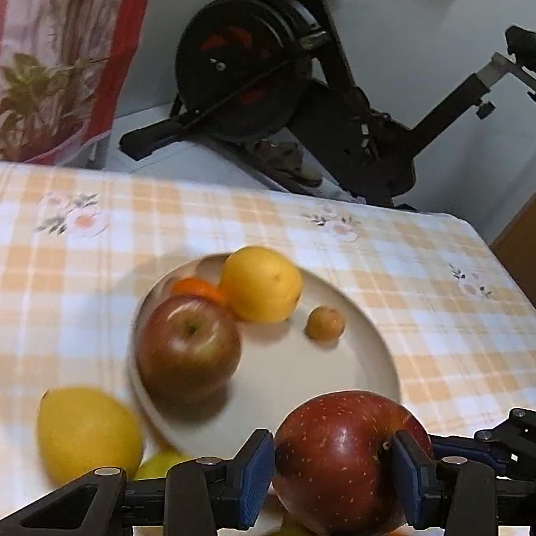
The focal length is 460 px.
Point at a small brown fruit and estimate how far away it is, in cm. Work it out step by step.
Location: (325, 323)
Edge pixels: (316, 343), (334, 308)
Apparent size = √((334 − 316)² + (343 − 308)²) = 39 px
Actual size ≈ 3.1 cm
Depth = focal length × actual size / apparent size = 460 × 3.1 / 39 = 36.6 cm
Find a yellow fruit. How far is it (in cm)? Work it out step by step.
Location: (262, 292)
Edge pixels: (221, 273), (299, 299)
Apparent size = √((299 − 221)² + (299 − 273)²) = 82 px
Actual size ≈ 6.0 cm
Depth = focal length × actual size / apparent size = 460 × 6.0 / 82 = 33.7 cm
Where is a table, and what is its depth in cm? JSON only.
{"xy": [0, 260], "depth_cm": 28.2}
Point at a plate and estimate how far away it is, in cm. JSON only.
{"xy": [376, 347], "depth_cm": 36.9}
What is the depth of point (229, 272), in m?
0.317
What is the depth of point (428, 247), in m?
0.566
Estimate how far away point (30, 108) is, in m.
0.609
